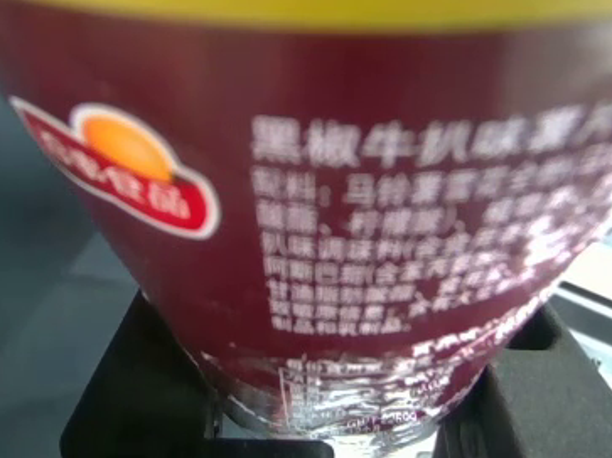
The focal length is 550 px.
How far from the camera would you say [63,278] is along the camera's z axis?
0.852 feet

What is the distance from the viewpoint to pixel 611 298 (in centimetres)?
37.5

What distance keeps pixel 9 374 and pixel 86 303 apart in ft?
0.142

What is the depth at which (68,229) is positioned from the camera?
0.896 feet

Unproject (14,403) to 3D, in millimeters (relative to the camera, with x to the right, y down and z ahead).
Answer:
(-122, 73, 228)

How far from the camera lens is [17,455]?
0.219 m

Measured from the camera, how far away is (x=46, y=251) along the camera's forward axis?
0.265 meters

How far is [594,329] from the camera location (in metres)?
0.384

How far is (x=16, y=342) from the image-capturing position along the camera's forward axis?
0.789ft

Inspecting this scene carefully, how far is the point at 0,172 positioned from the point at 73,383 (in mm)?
122

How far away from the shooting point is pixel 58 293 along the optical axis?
0.255 meters

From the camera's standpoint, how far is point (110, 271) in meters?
0.267

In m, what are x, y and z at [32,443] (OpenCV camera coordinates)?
(-0.111, 0.087, 0.222)

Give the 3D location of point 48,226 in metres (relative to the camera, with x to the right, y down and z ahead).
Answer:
(-0.130, -0.001, 0.272)
